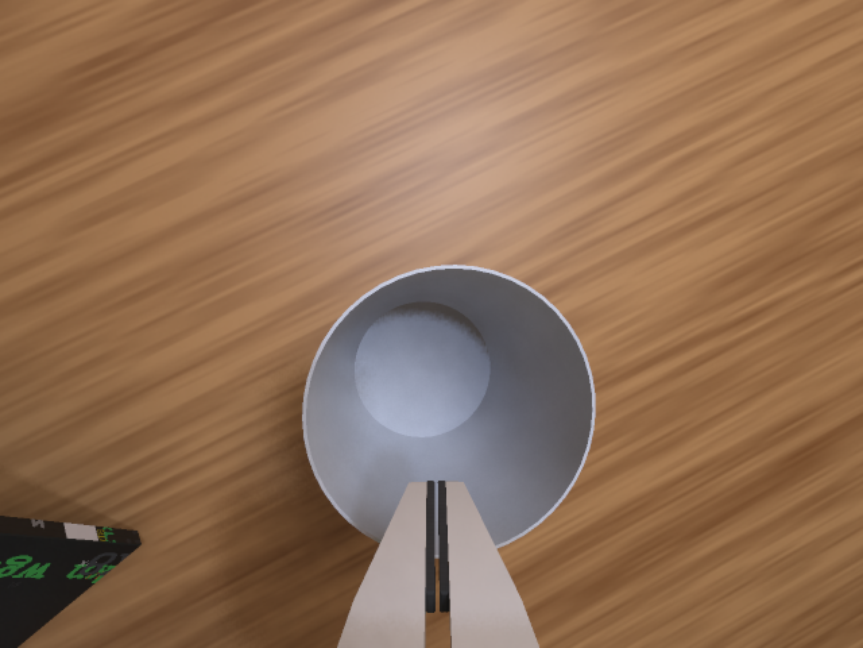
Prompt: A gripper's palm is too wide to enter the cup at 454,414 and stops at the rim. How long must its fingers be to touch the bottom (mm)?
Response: 84

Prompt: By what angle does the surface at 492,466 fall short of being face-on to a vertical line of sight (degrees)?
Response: 83

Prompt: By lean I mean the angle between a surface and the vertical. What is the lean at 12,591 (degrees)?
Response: 39

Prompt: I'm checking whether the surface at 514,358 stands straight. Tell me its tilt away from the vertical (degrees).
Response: 12

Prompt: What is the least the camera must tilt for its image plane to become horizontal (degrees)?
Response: 8

